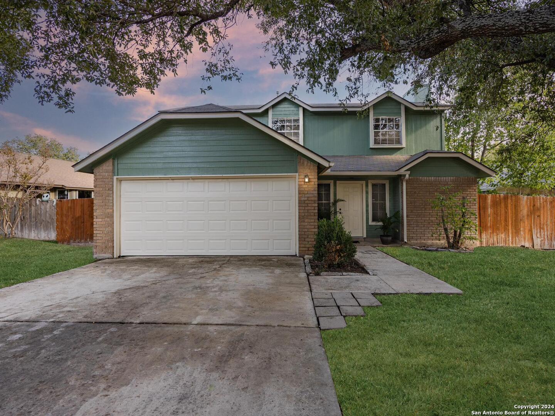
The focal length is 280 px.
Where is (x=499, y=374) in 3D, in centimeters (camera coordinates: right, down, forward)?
(188, 141, 239)

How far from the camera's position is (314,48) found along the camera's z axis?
6.43 meters

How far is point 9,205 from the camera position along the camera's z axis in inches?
479

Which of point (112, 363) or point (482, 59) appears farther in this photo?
point (482, 59)

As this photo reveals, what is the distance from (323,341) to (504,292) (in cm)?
365

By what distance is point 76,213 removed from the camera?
36.9 ft

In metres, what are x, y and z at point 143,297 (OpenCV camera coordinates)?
(-2.15, 1.44, 4.54)

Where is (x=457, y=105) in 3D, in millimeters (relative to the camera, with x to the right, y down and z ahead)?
(4796, -2729, 7543)

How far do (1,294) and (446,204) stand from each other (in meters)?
11.2

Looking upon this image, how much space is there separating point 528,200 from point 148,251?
511 inches

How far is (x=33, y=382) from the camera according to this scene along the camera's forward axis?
236 centimetres

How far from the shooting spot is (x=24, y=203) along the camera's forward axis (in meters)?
12.4

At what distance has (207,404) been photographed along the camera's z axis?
2.08 metres

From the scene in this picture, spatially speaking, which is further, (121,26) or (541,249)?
(541,249)

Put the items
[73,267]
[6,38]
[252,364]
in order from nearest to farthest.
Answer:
[252,364], [6,38], [73,267]

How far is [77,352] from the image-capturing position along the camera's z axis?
9.32ft

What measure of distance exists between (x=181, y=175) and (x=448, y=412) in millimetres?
7755

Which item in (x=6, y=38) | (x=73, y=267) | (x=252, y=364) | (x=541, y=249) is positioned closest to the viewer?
(x=252, y=364)

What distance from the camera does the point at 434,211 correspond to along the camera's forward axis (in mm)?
10242

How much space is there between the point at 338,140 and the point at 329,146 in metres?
0.47

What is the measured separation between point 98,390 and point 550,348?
4.25 metres

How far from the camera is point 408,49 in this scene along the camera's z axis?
16.8 feet

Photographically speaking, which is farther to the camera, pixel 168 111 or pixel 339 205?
pixel 339 205
